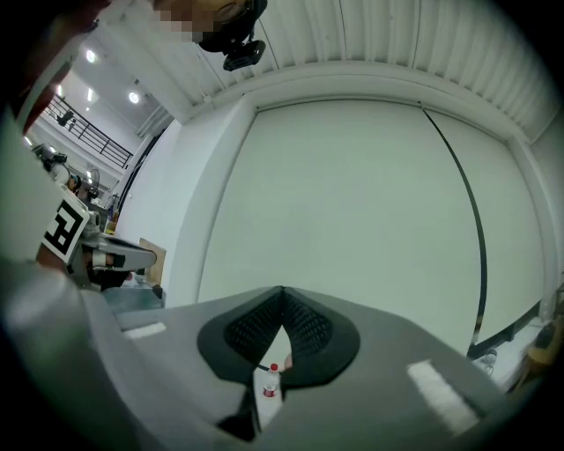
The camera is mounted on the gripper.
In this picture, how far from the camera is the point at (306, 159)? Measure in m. 0.774
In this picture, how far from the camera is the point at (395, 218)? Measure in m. 0.521
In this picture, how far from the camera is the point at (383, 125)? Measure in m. 0.691
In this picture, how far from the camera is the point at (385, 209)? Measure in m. 0.548
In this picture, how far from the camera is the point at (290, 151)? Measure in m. 0.838
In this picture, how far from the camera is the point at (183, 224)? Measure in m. 0.645
